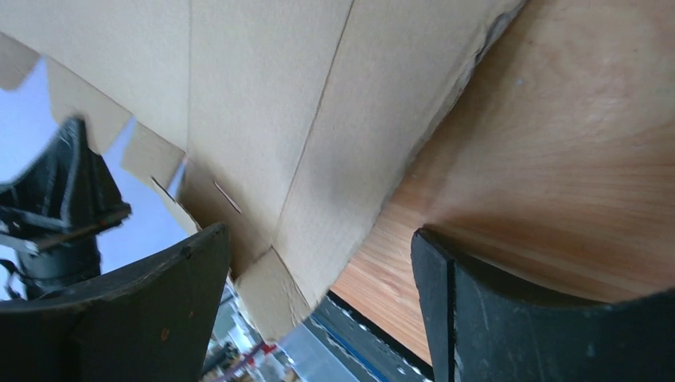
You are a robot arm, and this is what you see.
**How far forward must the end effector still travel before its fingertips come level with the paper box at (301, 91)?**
1.7 inches

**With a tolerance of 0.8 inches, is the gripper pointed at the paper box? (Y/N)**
N

